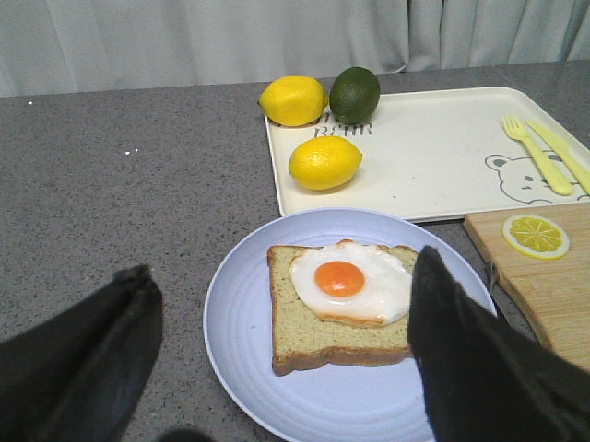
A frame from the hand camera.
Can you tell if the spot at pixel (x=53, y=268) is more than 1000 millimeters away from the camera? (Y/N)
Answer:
N.
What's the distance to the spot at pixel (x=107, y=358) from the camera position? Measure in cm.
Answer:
7.9 centimeters.
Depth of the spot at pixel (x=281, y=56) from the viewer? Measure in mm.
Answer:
716 millimeters.
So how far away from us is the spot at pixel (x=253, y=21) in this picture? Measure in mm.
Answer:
672 millimeters.
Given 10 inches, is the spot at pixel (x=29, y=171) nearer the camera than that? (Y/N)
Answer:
N.
